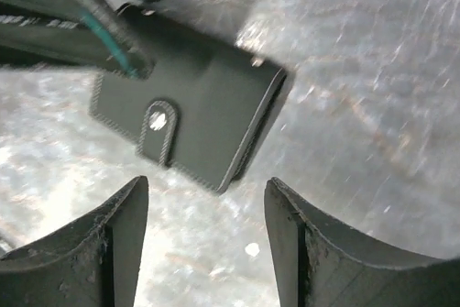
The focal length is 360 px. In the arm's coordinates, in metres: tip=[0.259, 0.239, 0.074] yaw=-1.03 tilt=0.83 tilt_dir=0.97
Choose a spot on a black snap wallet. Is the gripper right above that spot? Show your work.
Black snap wallet: pixel (196, 115)
Where the gripper would land: (250, 157)
Offset right in the picture ≈ -0.029 m
Offset up in the picture ≈ 0.023 m
Picture right, in the arm's axes = (cos(yaw), sin(yaw)) = (cos(-1.03), sin(-1.03)) = (0.515, -0.857)
Picture up, in the arm's axes = (-sin(yaw), cos(yaw)) = (0.857, 0.515)
Move = offset right × picture right + offset up × picture up = -0.029 × (0.515, -0.857) + 0.023 × (0.857, 0.515) = (0.005, 0.037) m
Target = tip + move = (0.259, 0.239) + (0.005, 0.037) = (0.264, 0.276) m
Length of the move = √(0.005² + 0.037²) = 0.037 m
Lined up (within 0.02 m)? 0.037 ≥ 0.02, so no
